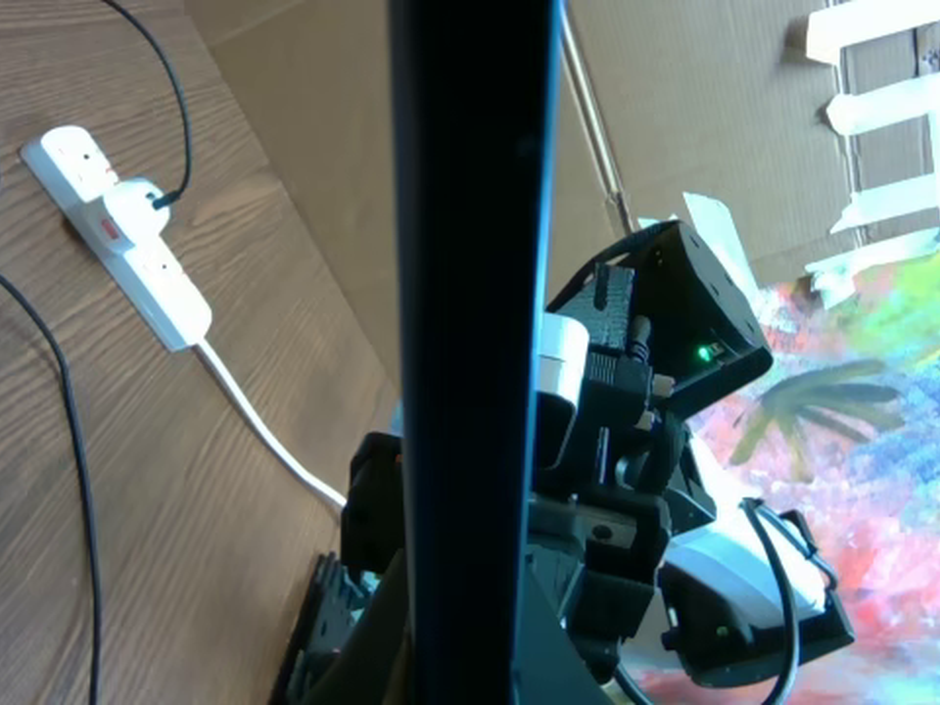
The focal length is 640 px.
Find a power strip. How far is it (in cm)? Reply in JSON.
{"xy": [106, 204], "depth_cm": 50.1}
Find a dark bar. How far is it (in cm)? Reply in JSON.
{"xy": [472, 49], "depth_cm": 4.2}
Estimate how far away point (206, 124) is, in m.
0.77
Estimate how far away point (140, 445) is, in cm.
51.8
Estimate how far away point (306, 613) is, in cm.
63.8
